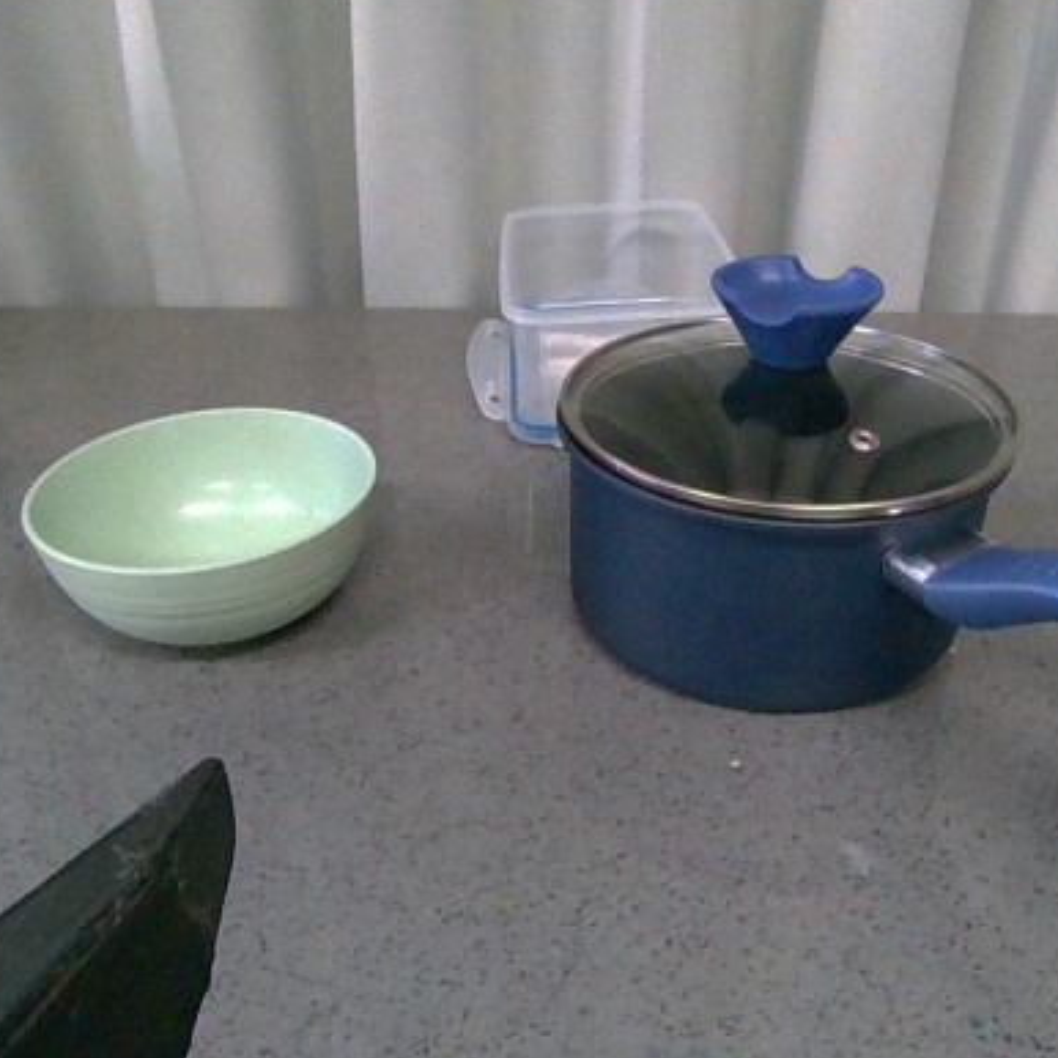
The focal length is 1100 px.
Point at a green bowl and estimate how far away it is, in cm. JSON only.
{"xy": [193, 530], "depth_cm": 48.5}
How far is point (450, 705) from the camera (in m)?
0.401
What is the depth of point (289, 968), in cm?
30.4
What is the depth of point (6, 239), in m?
0.748
